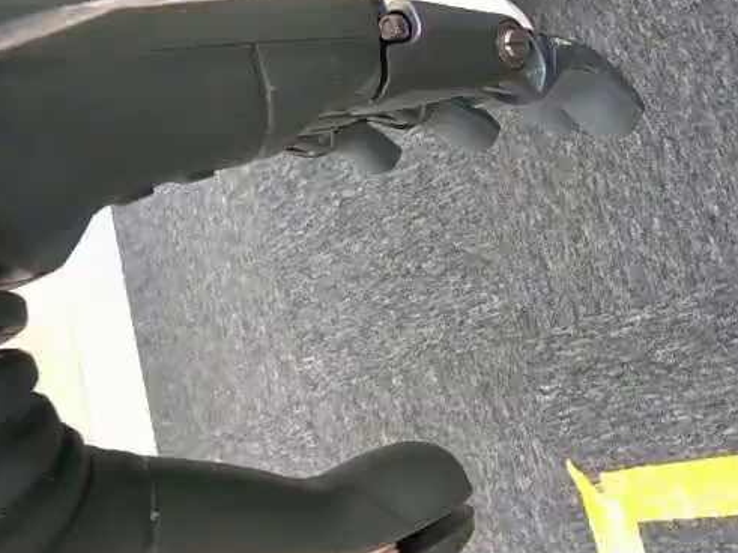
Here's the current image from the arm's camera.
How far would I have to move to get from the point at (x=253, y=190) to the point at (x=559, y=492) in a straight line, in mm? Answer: 745 mm.
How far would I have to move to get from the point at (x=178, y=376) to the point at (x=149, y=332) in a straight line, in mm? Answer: 147 mm.
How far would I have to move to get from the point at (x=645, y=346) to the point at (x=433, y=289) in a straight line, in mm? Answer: 315 mm.
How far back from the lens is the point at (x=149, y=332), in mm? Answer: 1552 mm.
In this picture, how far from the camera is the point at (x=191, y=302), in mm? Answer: 1398 mm.
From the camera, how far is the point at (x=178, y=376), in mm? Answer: 1469 mm.
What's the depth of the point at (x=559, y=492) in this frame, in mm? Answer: 753 mm.
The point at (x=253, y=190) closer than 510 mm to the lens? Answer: No.
